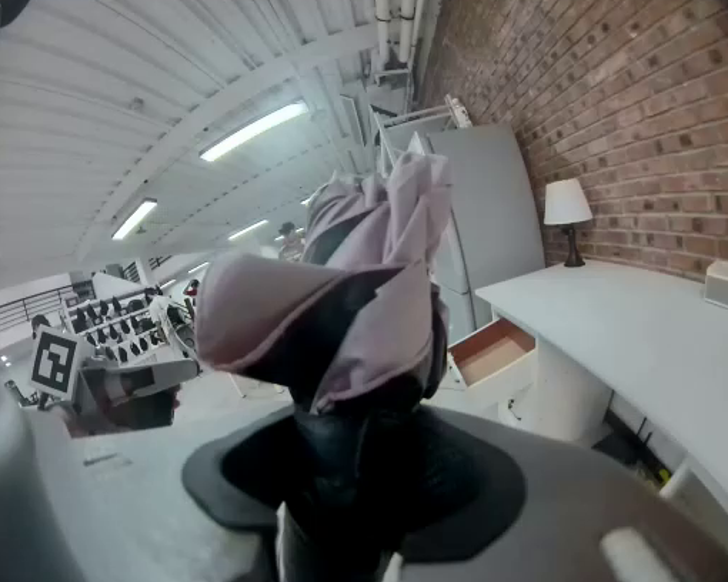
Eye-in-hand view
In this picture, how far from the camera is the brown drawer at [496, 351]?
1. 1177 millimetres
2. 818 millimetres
2. 818 millimetres
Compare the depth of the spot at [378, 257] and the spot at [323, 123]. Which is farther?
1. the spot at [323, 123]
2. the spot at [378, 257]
1. the spot at [323, 123]
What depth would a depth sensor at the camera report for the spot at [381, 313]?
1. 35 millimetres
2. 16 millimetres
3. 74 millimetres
3. 74 millimetres
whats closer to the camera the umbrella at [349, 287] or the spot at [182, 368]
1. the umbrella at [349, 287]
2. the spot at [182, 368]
1. the umbrella at [349, 287]
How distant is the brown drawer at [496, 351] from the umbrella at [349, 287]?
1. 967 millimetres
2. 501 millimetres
1. 967 millimetres
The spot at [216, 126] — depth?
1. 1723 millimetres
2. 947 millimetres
1. 1723 millimetres
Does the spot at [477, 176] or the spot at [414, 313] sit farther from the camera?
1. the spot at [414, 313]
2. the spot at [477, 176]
2. the spot at [477, 176]
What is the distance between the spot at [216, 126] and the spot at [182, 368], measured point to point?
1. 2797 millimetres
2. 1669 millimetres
1. 2797 millimetres
